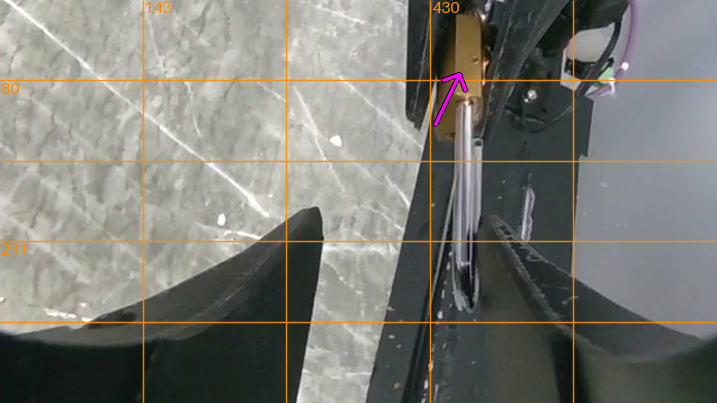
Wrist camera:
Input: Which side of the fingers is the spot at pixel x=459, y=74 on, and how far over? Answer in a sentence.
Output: My estimate is 1.6cm right.
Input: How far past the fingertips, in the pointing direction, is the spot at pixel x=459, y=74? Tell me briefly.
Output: 2.9cm or so.
